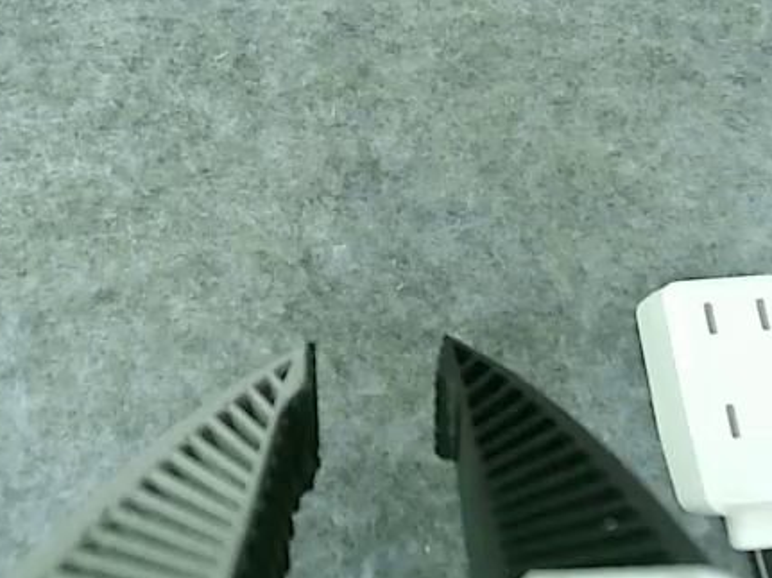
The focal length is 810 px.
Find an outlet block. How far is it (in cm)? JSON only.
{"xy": [735, 398], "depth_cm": 17.0}
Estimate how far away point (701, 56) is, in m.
0.234
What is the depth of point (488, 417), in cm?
11.8
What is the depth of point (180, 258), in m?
0.197
